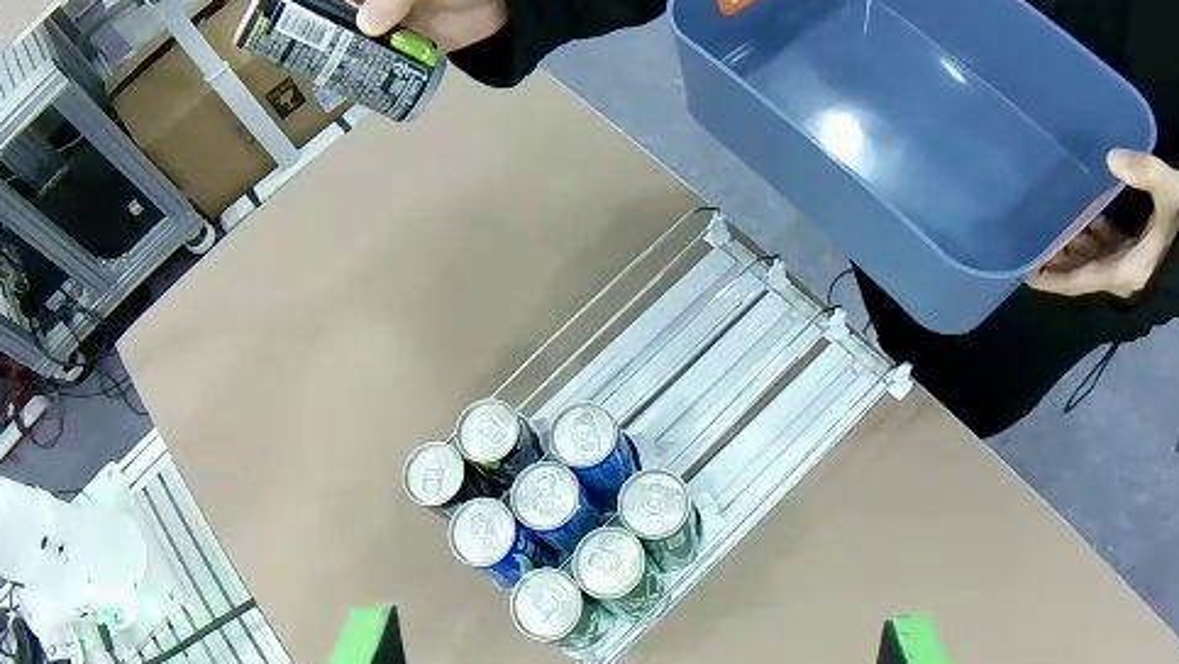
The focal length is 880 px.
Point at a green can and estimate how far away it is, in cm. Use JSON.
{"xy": [613, 570], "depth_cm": 60.1}
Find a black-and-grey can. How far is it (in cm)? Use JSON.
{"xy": [657, 508], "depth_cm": 61.3}
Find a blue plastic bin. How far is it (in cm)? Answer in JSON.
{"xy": [923, 113], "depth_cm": 58.4}
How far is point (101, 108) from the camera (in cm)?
174.7
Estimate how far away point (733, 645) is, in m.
0.702
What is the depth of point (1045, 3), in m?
0.516
